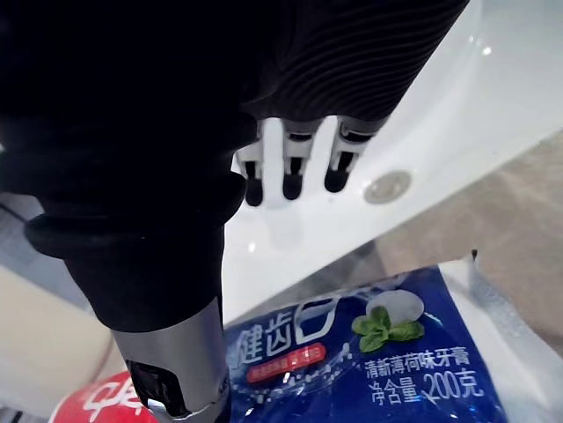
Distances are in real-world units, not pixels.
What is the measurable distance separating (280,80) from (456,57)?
1.194 ft

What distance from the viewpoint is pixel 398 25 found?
0.198 ft

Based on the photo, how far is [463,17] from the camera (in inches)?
11.87

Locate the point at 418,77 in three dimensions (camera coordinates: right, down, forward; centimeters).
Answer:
(17.8, -18.0, 33.1)

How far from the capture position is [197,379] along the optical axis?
2.62 inches

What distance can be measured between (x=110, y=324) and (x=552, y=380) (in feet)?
0.344

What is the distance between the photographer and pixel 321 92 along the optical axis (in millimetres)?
79

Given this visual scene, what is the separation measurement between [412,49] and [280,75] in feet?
0.112

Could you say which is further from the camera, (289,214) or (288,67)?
(289,214)

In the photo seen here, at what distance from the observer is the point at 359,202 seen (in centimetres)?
34.8

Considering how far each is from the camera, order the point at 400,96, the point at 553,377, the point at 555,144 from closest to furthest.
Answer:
the point at 553,377 < the point at 400,96 < the point at 555,144

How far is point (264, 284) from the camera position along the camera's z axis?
11.68 inches

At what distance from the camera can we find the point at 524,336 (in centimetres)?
6.8

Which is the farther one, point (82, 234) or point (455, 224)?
point (455, 224)

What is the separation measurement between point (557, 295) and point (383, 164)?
24.2cm

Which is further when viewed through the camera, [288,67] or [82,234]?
[288,67]

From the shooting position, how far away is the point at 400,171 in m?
0.335

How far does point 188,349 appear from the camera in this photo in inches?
2.49

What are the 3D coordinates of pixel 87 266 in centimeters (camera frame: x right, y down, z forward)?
(-3.6, 0.9, 5.1)

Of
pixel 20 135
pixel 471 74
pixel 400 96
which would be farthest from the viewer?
pixel 471 74

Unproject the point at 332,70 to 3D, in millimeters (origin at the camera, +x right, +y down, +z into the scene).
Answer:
(16, -41, 72)

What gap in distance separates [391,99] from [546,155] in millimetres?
211
